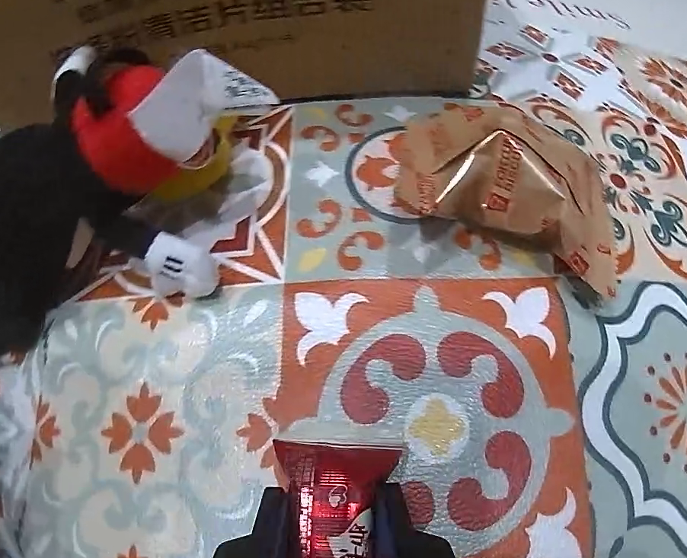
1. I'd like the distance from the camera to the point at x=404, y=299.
15.2 centimetres
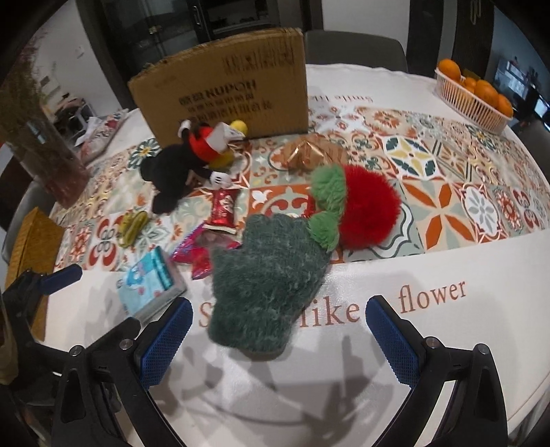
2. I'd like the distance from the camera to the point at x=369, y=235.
16.4 centimetres
